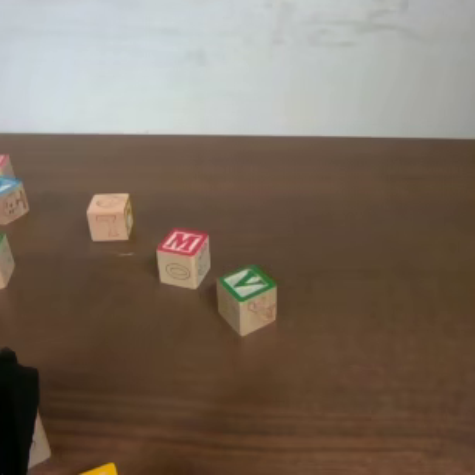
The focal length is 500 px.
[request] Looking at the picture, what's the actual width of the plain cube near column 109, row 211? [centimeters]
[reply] 3.5 cm
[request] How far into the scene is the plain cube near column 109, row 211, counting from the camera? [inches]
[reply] 16.2 in
